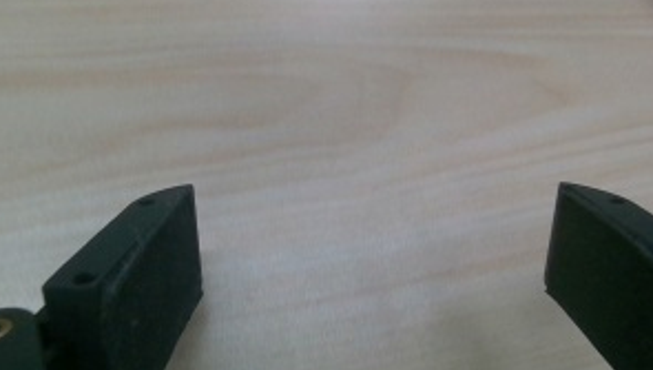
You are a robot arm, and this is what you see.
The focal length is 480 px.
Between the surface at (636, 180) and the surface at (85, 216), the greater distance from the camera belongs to the surface at (636, 180).
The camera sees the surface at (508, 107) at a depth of 15cm.
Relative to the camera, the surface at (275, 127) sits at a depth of 13cm.
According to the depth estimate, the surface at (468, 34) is 16cm from the camera.
